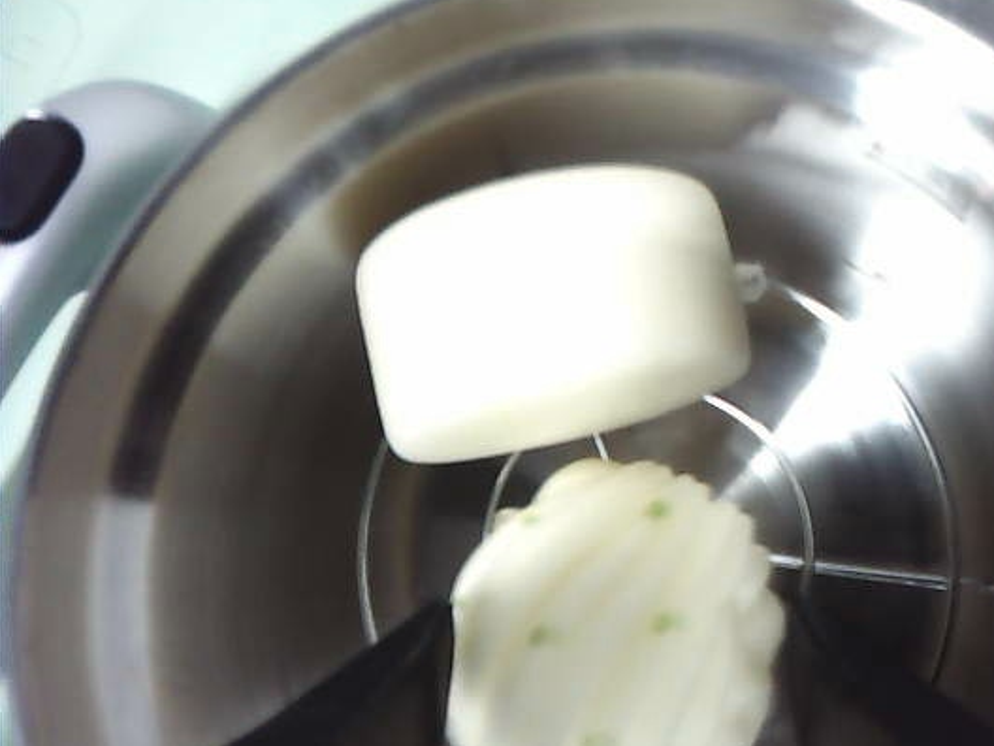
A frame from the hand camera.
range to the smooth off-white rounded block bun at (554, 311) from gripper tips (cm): 5
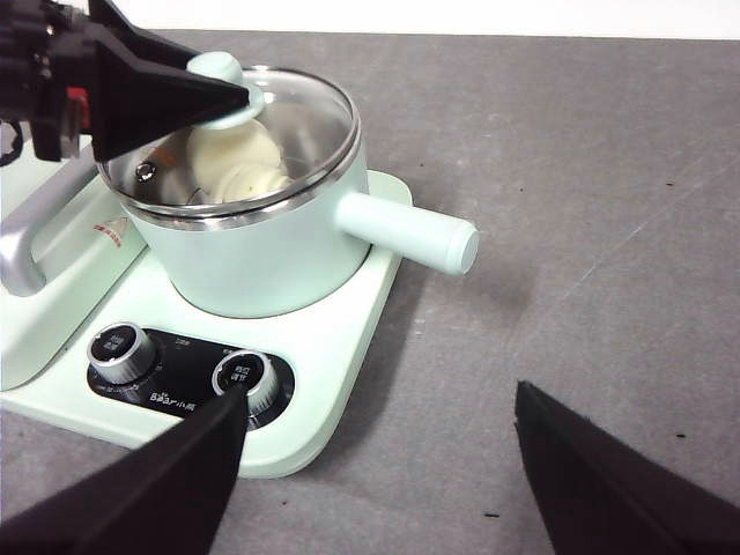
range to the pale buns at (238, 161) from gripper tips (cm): 26
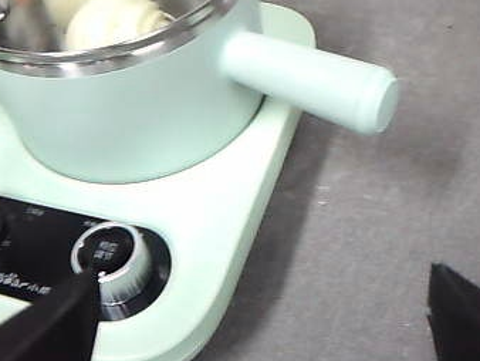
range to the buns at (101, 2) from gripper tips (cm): 26
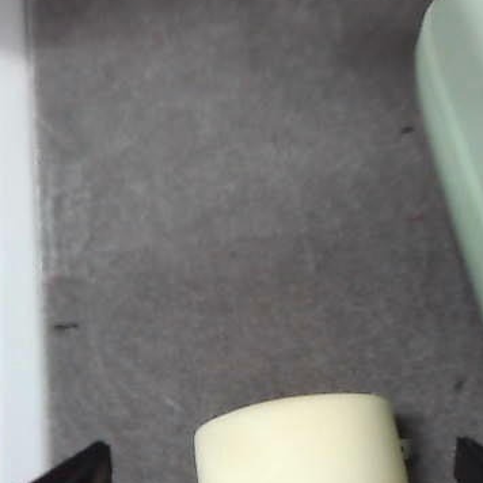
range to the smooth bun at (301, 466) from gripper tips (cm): 4
